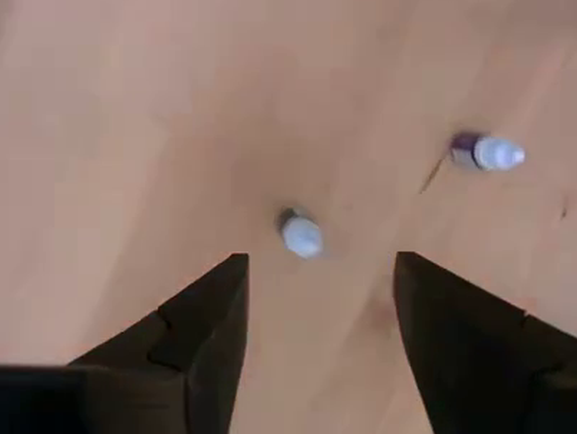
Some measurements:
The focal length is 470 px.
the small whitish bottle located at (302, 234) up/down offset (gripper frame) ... down: 47 millimetres
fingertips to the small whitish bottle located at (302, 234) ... 131 millimetres
